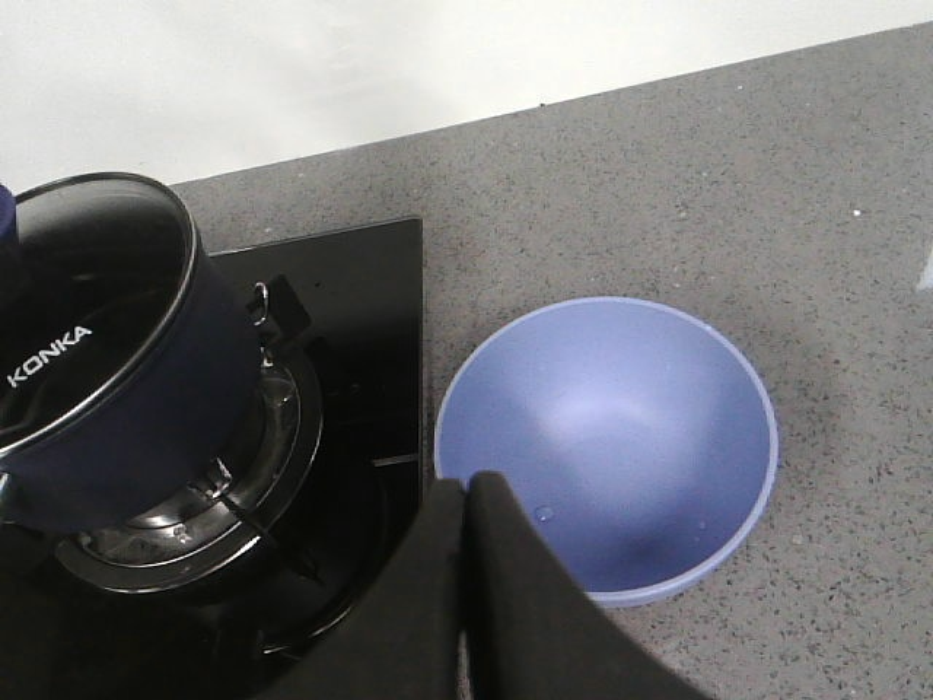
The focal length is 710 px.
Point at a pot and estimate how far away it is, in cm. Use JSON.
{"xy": [131, 356], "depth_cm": 29.5}
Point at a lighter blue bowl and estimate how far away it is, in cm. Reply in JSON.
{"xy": [623, 419], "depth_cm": 39.0}
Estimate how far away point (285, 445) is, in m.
0.42
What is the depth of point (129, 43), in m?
0.52
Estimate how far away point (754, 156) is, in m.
0.49
